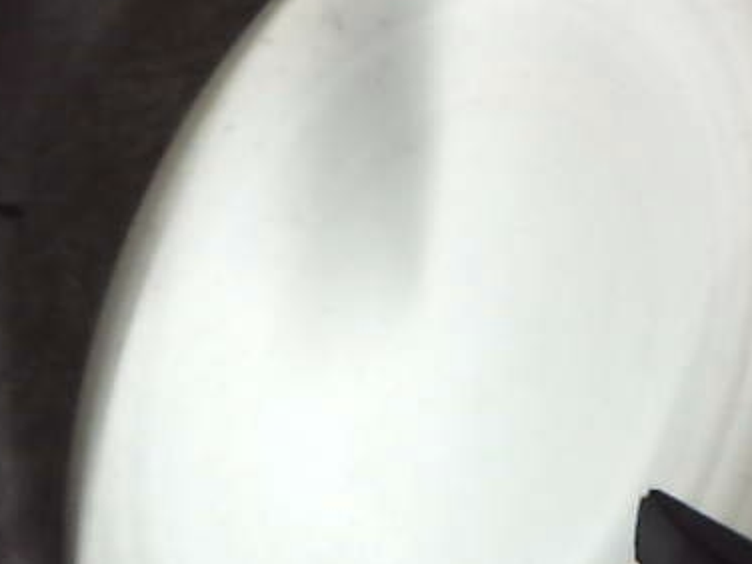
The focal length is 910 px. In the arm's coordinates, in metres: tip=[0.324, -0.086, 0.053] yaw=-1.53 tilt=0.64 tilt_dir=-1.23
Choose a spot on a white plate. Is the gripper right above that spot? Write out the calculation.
White plate: at (449, 343)
Going straight down, the gripper lands at: (206, 459)
Error right in the picture ≈ 0.057 m
Error up in the picture ≈ 0.012 m
Picture right, in the arm's axes = (cos(yaw), sin(yaw)) = (cos(-1.53), sin(-1.53)) = (0.041, -0.999)
Picture up, in the arm's axes = (-sin(yaw), cos(yaw)) = (0.999, 0.041)
Move = error right · picture right + error up · picture up = 0.057 · (0.041, -0.999) + 0.012 · (0.999, 0.041) = (0.014, -0.056) m
Goal = tip + move = (0.324, -0.086) + (0.014, -0.056) = (0.338, -0.142) m
Distance to move = √(0.014² + (-0.056)²) = 0.058 m
Lined up (within 0.02 m)? 0.058 ≥ 0.02, so no
